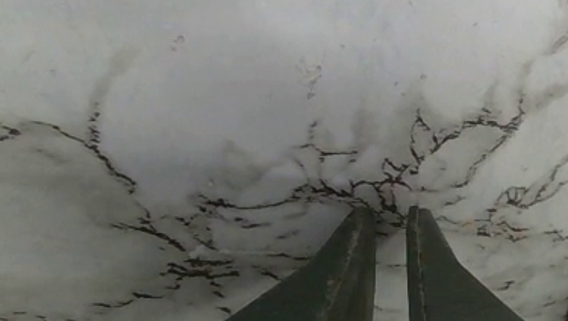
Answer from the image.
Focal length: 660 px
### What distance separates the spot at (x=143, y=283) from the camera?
141 millimetres

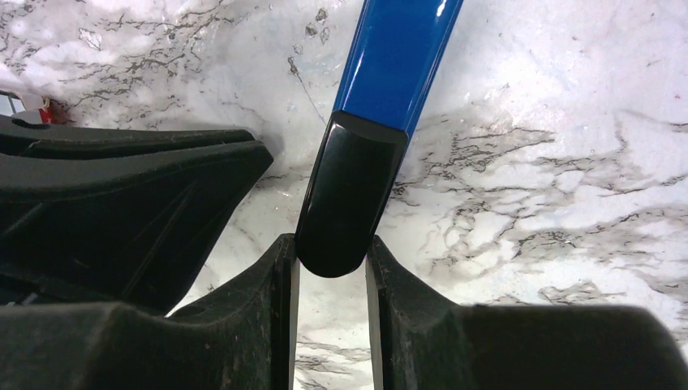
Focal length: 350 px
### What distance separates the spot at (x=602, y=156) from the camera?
140 millimetres

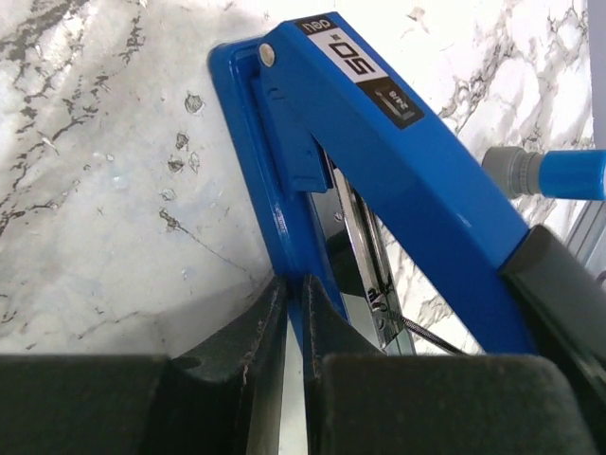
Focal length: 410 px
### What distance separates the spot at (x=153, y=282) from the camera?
122 millimetres

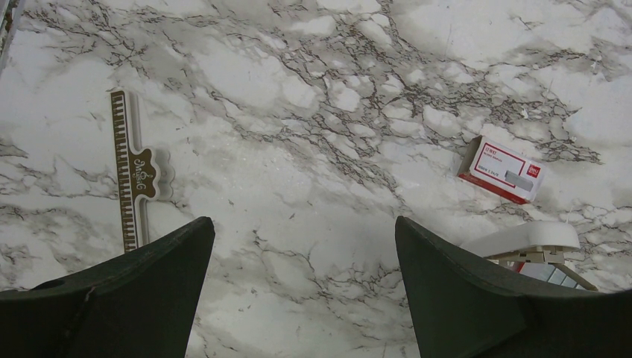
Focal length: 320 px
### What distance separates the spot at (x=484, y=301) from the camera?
71 millimetres

